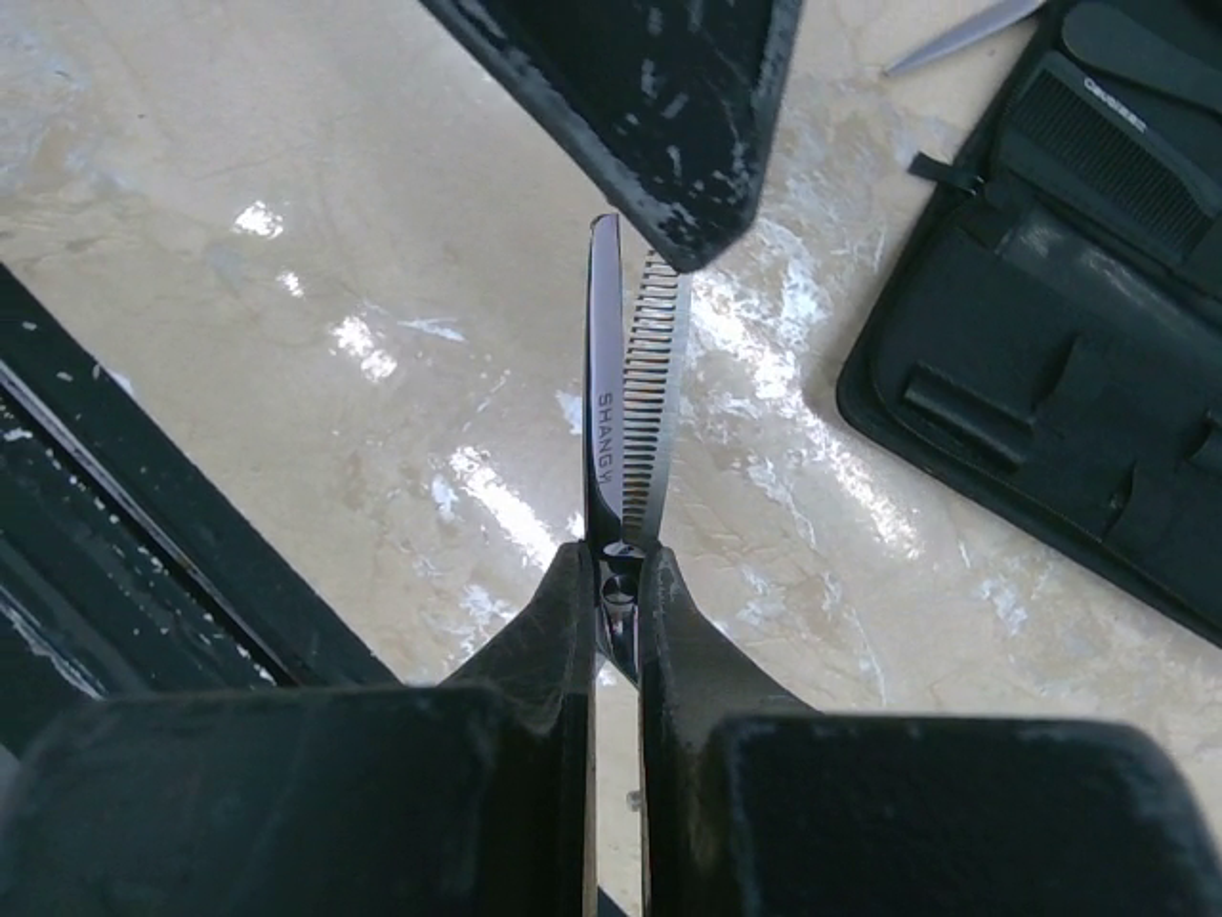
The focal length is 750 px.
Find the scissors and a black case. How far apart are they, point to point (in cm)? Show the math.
Scissors: at (631, 377), depth ≈ 13.5 cm
Black case: at (1037, 358), depth ≈ 29.9 cm
Difference across the image ≈ 16.7 cm
Depth difference = 29.9 - 13.5 = 16.4 cm
Distance = √(difference across the image² + depth difference²) = √(16.7² + 16.4²) = 23.4 cm
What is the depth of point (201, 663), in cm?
33.0
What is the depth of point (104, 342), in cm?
31.4
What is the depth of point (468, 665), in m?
0.086
